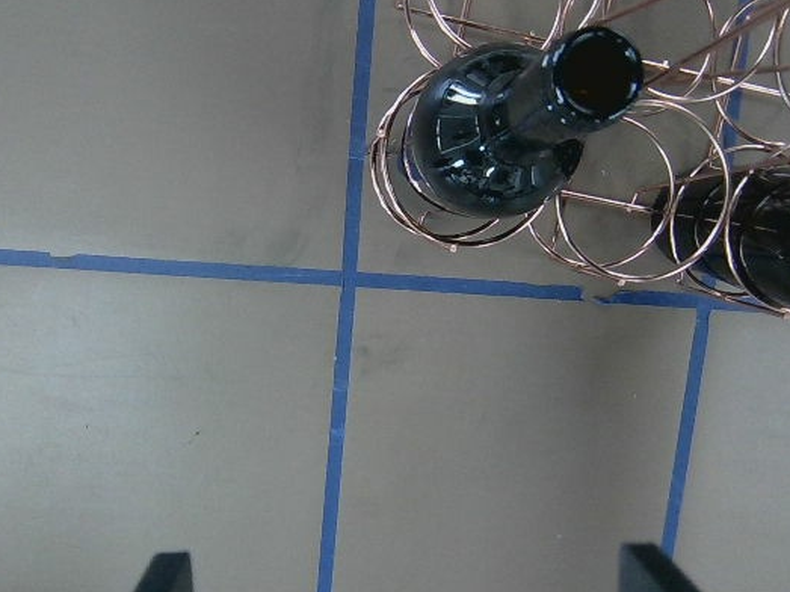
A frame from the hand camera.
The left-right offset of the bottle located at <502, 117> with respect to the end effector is 4.2 cm right.
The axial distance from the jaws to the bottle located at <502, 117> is 9.8 cm.
